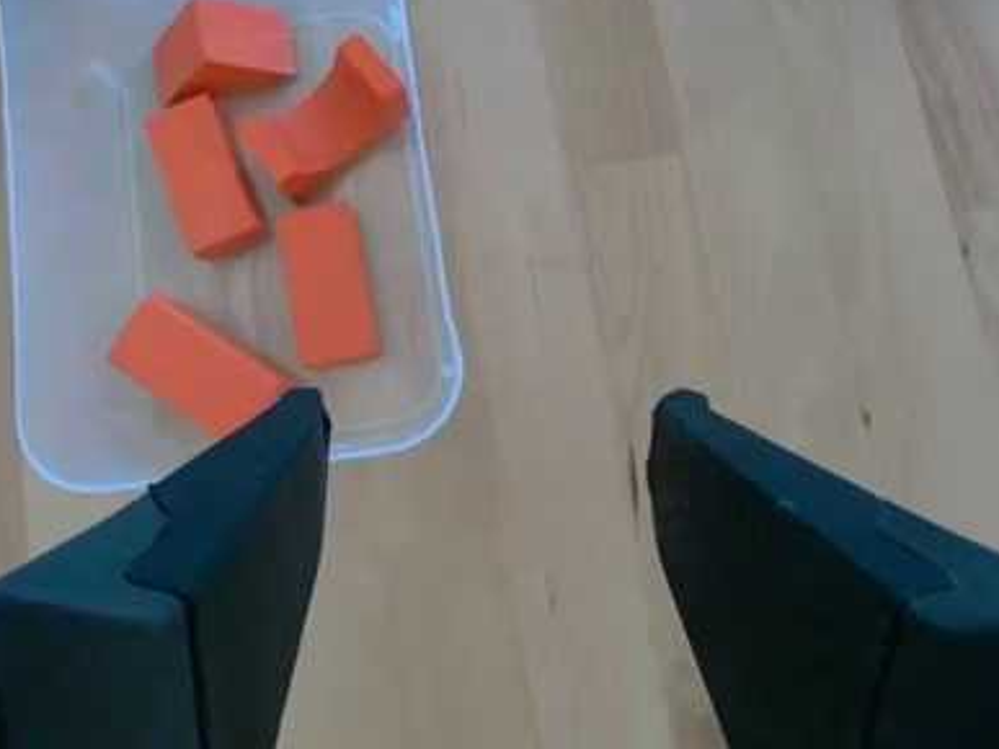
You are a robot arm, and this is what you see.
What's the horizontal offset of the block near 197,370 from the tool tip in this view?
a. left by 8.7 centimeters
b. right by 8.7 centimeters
a
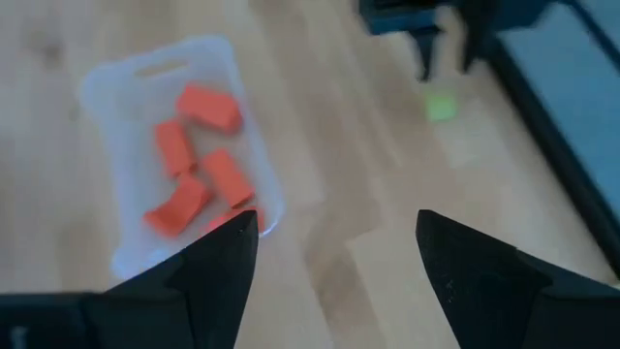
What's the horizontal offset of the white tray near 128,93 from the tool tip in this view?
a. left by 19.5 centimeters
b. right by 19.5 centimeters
a
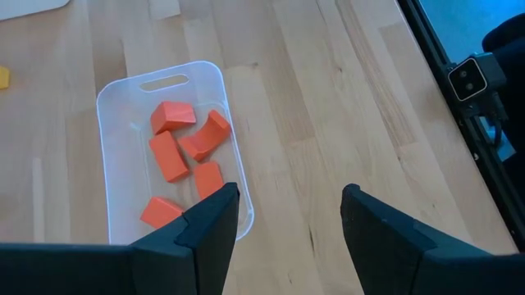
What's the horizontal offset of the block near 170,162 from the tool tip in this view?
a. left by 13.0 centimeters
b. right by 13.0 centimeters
a
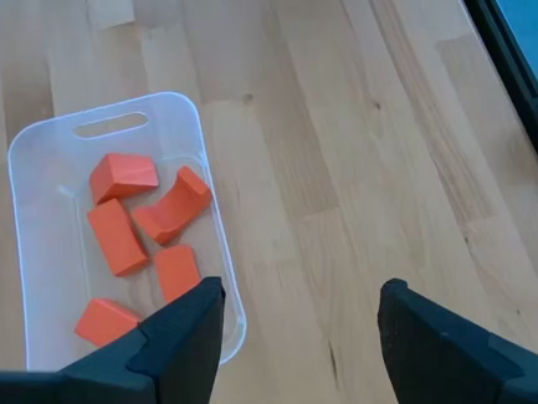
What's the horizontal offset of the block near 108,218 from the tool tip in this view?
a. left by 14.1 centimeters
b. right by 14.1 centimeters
a
